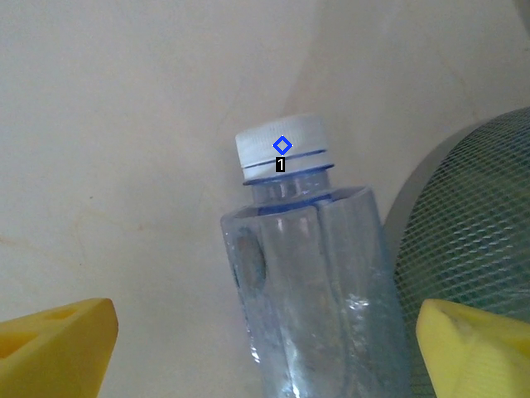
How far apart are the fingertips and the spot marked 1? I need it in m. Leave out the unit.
0.051
